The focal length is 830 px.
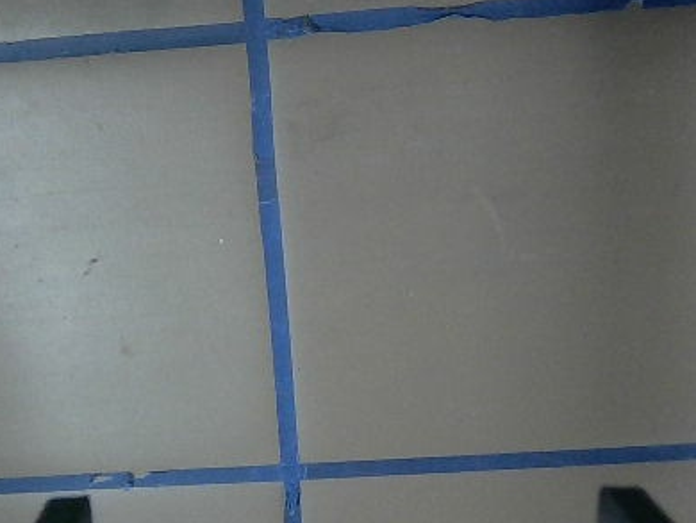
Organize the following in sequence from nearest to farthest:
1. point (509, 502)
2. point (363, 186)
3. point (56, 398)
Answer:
point (363, 186) < point (56, 398) < point (509, 502)

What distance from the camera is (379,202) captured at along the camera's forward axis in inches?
16.66

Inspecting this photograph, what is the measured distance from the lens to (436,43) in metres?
0.40

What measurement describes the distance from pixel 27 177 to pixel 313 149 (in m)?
0.15

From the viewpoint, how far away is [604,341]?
1.486 feet

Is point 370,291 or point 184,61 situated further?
point 370,291

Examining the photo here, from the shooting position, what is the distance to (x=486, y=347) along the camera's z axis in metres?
0.45

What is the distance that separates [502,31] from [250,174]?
140 mm

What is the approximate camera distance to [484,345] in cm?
45.1

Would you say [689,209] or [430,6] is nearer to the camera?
[430,6]

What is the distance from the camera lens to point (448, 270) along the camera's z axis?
0.44 metres

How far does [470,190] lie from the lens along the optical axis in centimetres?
42.3

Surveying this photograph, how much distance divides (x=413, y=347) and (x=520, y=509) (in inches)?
4.61

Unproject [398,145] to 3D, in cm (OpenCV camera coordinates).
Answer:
(2.5, -5.8, 41.4)

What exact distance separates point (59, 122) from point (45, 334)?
117mm

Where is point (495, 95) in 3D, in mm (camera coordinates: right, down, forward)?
(71, -81, 407)

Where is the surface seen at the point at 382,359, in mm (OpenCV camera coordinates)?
(18, 52, 452)

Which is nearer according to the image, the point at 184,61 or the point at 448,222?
the point at 184,61

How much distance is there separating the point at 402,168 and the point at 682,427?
0.694ft

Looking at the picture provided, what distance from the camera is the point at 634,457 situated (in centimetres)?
47.7

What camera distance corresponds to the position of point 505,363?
1.493ft

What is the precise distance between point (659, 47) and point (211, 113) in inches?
8.55

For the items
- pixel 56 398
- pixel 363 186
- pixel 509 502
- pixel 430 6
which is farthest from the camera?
pixel 509 502
